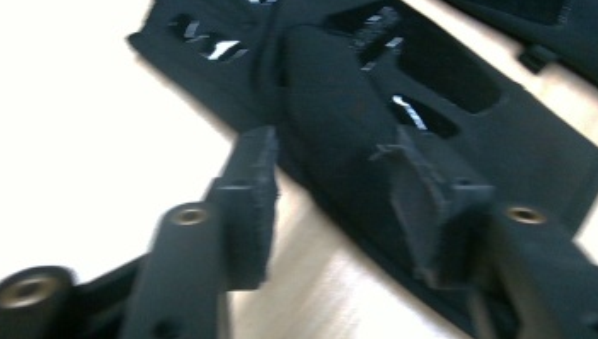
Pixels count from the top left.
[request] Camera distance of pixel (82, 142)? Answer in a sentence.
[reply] Pixel (82, 142) sits 5.3 inches from the camera.
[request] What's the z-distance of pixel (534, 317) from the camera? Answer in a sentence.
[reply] From the viewpoint of this photo, pixel (534, 317) is 2.2 inches away.
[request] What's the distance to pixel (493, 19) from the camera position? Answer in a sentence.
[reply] The picture puts pixel (493, 19) at a depth of 6.7 inches.
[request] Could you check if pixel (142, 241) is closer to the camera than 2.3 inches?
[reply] Nope.
